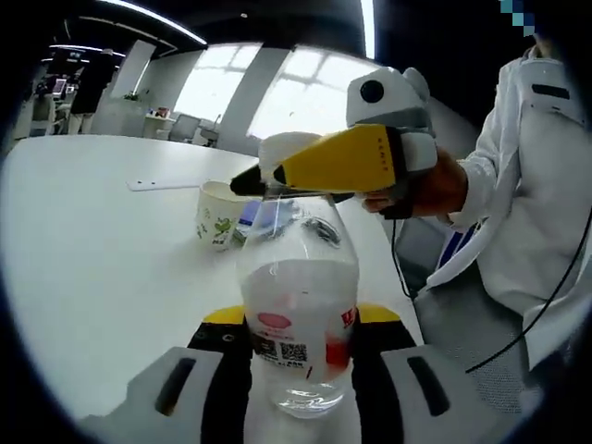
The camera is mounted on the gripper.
Checking: how far is the spot at (154, 153) from my camera right now, in millimeters? A rough figure will do. Answer in a sentence. -> The spot at (154, 153) sits about 511mm away.
Judge whether the spot at (358, 165) lies more than 30mm away from the camera. -> Yes.
Q: distance between the spot at (358, 165) and the spot at (250, 107), in millimeters? A rough figure will do. Tell me briefly. -> Roughly 3182mm.
Give an estimate of the distance between the spot at (264, 78) and the spot at (389, 178). Give it in millimeters. A rough figure will do. Tell me briefly. -> About 3333mm apart.
Depth reading at the spot at (264, 78), in millimeters? A rough figure will do. Tell me briefly. -> 2456mm or so.
